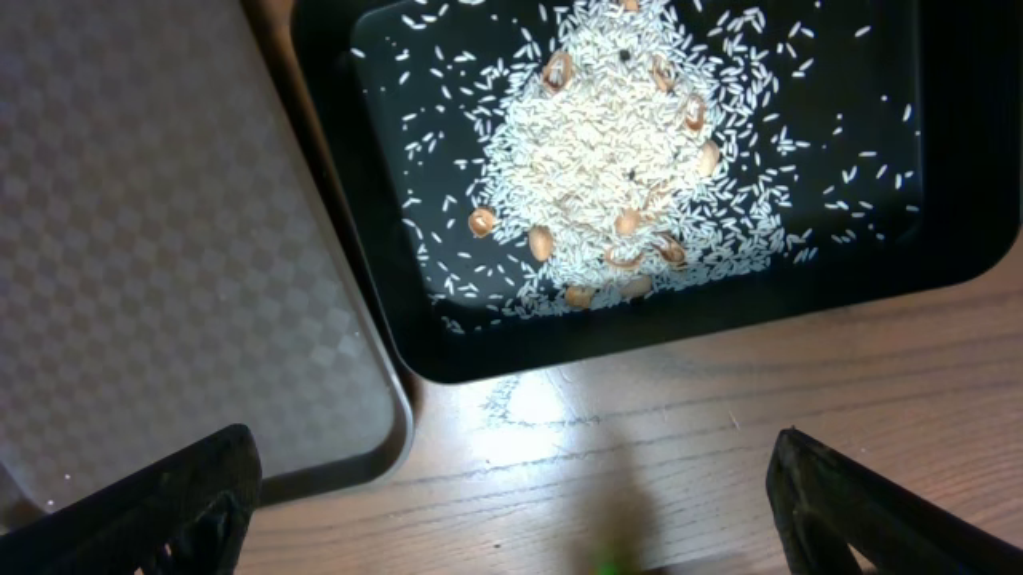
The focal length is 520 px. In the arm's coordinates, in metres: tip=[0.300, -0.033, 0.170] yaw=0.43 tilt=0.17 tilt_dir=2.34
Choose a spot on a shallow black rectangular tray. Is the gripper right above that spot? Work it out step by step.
Shallow black rectangular tray: pixel (961, 42)
Where the gripper would land: (529, 261)
Error right in the picture: about 0.177 m
Error up in the picture: about 0.099 m
Picture right, in the arm's axes = (cos(yaw), sin(yaw)) = (cos(0.43), sin(0.43)) = (0.909, 0.417)
Picture up, in the arm's axes = (-sin(yaw), cos(yaw)) = (-0.417, 0.909)
Move = error right * picture right + error up * picture up = 0.177 * (0.909, 0.417) + 0.099 * (-0.417, 0.909) = (0.120, 0.164) m
New position = tip + move = (0.300, -0.033) + (0.120, 0.164) = (0.420, 0.131) m
Length of the move = sqrt(0.120^2 + 0.164^2) = 0.203 m
Lined up (within 0.02 m)? 0.203 >= 0.02, so no
